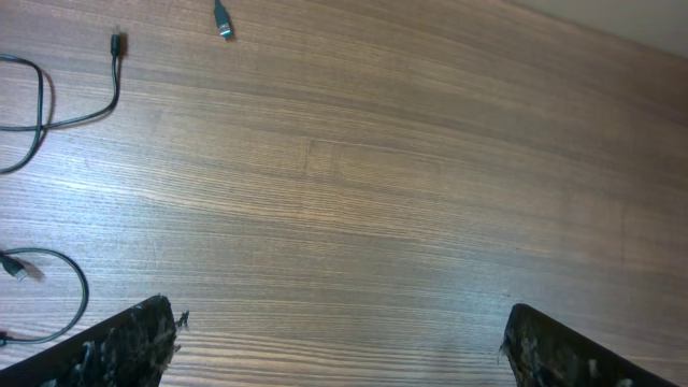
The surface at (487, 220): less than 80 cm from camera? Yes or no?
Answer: yes
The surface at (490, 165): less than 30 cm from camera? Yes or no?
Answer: no
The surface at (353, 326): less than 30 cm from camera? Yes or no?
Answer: no
